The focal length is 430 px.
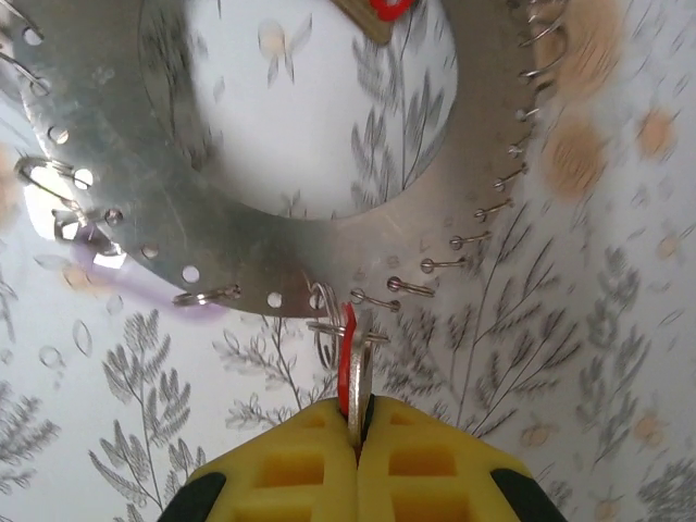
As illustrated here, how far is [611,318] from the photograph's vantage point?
182 millimetres

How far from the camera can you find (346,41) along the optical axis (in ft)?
0.430

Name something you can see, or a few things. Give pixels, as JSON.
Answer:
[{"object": "keyring", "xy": [208, 296]}]

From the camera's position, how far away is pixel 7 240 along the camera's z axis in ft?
0.400

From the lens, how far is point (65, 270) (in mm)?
127

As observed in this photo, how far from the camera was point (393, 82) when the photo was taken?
137 mm

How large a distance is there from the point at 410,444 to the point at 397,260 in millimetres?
83

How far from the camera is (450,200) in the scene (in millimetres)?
149

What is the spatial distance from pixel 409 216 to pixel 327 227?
0.029 metres

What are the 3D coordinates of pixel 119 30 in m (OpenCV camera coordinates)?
(-0.063, -0.062, 0.114)

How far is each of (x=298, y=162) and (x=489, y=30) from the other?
0.254ft

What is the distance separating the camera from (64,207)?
0.405 feet

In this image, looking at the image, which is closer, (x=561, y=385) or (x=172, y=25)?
(x=172, y=25)

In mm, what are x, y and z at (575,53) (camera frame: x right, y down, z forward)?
(80, -74, 150)

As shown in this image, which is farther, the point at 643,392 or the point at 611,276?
the point at 643,392

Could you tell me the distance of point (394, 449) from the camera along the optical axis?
0.230 feet
